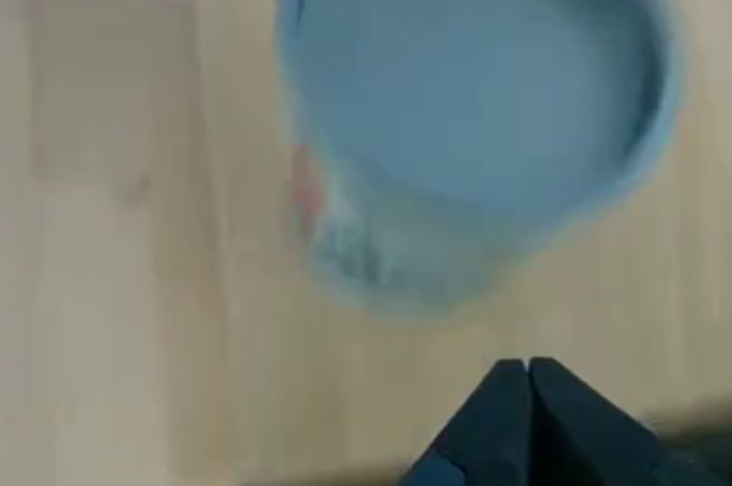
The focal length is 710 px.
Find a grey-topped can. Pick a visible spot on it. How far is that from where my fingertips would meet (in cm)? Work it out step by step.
Where the fingertips would meet: at (519, 389), depth ≈ 11.0 cm
Grey-topped can: at (470, 73), depth ≈ 11.7 cm
Ahead = object depth - fingertip depth = 11.7 - 11.0 = 0.7 cm
Right of the fingertips ≈ -0.7 cm
Down from the fingertips ≈ -5.1 cm
Total distance = sqrt(ahead^2 + right^2 + down^2) = sqrt(0.7^2 + (-0.7)^2 + (-5.1)^2) = 5.2 cm
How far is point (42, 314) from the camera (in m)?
0.297
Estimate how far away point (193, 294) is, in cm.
31.3
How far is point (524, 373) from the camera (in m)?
0.099
